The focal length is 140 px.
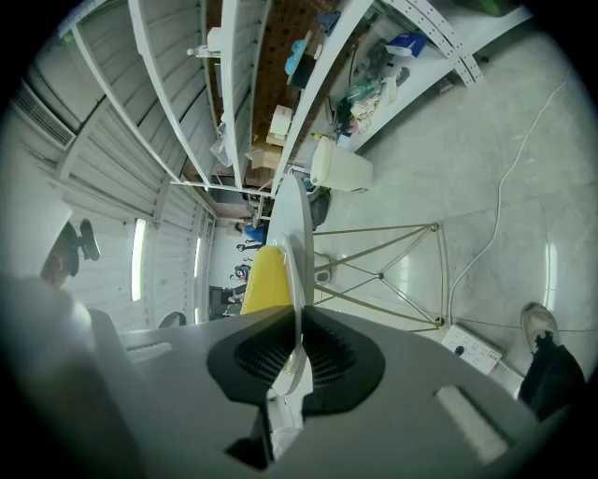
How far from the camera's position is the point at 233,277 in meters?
4.735

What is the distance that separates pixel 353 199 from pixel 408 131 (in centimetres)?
60.8

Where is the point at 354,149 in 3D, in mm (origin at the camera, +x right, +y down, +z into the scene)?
(367, -611, 847)

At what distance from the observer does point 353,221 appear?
1038 millimetres

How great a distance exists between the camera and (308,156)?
5.672 feet

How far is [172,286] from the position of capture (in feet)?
8.938

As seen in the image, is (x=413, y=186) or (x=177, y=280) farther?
(x=177, y=280)

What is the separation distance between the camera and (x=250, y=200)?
287.0 cm

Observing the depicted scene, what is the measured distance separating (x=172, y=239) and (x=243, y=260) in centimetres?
269.3

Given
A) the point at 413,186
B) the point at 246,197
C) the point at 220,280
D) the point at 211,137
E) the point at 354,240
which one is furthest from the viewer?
the point at 220,280

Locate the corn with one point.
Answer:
[266, 279]

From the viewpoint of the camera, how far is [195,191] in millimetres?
2925

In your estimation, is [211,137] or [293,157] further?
[293,157]

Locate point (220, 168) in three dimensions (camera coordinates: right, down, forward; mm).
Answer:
(-1116, -961, 1699)

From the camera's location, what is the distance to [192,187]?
275.8 centimetres

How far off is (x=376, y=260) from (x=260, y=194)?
4.897 ft

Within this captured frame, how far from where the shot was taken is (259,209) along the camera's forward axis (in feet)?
8.769

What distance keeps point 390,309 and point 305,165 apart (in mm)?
1933
